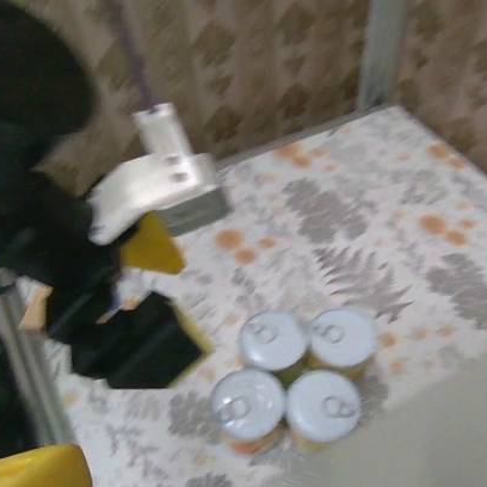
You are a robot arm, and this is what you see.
Input: Before the grasp: does the can at pixel (248, 396) fit within a 0.2 metres grip aperture?
Output: yes
Input: Tell me the distance between the camera and the can at pixel (248, 396). Tell me briefly.
Output: About 0.466 metres from the camera.
